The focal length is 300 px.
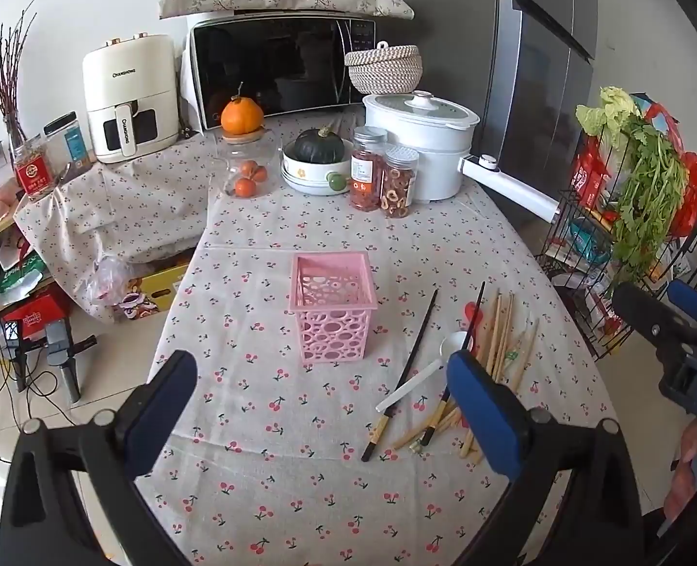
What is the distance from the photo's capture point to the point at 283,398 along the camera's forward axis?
29.1 cm

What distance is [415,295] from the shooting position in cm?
40.4

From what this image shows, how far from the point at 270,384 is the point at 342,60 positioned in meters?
0.715

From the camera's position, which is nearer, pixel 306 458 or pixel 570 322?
pixel 306 458

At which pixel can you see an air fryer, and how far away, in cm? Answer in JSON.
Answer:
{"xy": [130, 100], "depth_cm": 41.4}

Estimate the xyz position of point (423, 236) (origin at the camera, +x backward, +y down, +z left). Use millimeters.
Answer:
(-493, -78, -128)

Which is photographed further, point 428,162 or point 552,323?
point 428,162

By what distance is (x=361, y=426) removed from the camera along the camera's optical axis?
27.5cm

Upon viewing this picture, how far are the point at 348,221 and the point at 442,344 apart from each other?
27.2 cm

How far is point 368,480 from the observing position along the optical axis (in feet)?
0.766

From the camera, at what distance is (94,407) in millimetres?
487

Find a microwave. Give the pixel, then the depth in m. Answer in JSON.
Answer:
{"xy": [281, 69], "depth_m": 0.528}

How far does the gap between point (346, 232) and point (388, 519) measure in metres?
0.413

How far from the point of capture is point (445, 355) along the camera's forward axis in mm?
332

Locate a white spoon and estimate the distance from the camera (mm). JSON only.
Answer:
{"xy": [424, 376], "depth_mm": 288}

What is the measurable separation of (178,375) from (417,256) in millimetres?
416

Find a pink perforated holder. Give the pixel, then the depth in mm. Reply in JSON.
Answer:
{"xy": [334, 309], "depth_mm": 256}

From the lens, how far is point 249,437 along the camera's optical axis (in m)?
0.255

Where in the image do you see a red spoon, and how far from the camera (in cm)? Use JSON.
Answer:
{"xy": [469, 313], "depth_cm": 38.2}

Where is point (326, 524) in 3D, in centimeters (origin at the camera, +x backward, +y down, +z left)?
(-20.0, 21.5, 1.3)

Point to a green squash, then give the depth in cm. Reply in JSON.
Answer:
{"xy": [318, 147], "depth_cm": 51.8}

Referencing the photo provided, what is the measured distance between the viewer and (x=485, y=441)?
0.079 meters

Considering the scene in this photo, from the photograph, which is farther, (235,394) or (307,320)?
(235,394)
